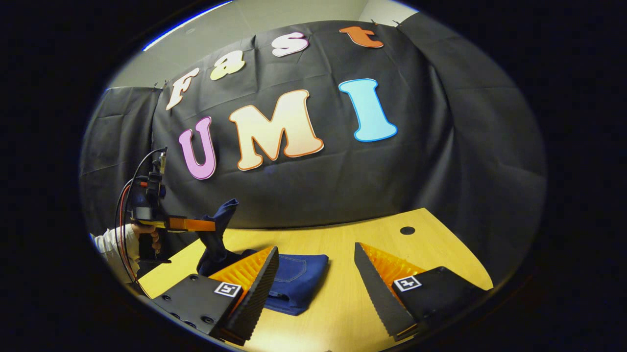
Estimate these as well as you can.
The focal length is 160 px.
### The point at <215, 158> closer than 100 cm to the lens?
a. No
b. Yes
b

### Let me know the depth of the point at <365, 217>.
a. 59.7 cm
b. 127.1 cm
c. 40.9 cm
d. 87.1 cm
a

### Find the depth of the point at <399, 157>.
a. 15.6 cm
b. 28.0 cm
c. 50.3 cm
c

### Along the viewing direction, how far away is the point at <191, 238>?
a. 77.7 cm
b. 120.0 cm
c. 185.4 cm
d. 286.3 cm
a

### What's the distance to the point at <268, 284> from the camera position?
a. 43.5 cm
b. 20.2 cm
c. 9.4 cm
c

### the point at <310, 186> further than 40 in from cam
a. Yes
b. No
b

